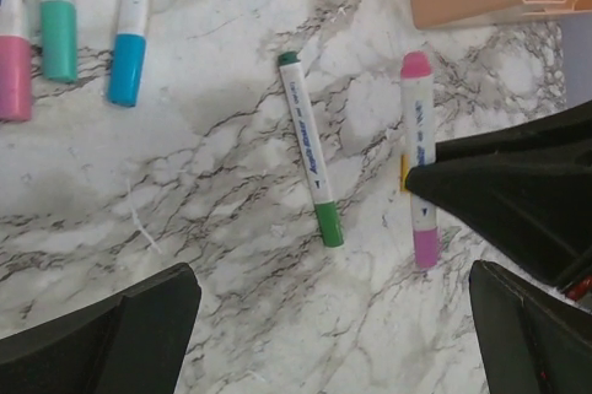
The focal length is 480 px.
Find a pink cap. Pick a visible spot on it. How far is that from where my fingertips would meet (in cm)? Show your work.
Where the fingertips would meet: pixel (332, 272), depth ≈ 14.9 cm
Pink cap: pixel (11, 55), depth ≈ 17.9 cm
Ahead = object depth − fingertip depth = 17.9 − 14.9 = 3.0 cm
Right of the fingertips ≈ -12.2 cm
Down from the fingertips ≈ -7.7 cm
Straight-line distance = √(ahead² + right² + down²) = √(3.0² + (-12.2)² + (-7.7)²) = 14.7 cm
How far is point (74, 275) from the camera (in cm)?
20.6
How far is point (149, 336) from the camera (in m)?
0.113
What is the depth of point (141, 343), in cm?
10.9
